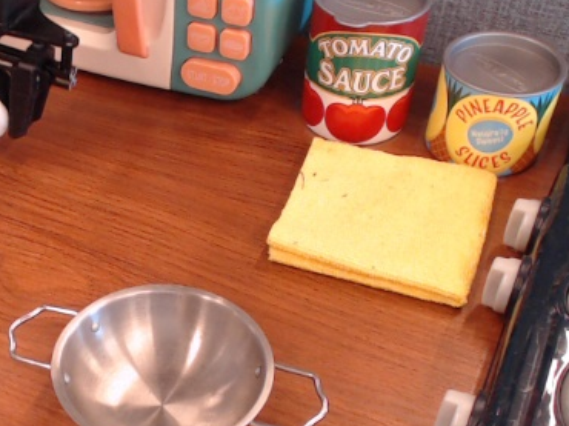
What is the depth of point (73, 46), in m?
0.50
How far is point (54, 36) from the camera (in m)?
0.50
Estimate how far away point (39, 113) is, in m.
0.55
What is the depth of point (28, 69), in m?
0.51
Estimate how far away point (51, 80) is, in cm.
51.6
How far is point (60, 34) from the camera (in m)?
0.50
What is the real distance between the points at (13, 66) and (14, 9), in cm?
3.2
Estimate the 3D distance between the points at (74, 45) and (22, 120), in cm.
5.6
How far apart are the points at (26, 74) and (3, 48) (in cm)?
2.7
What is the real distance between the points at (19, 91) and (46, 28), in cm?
3.7
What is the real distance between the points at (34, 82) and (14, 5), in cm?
4.1
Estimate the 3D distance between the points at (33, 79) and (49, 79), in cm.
1.2
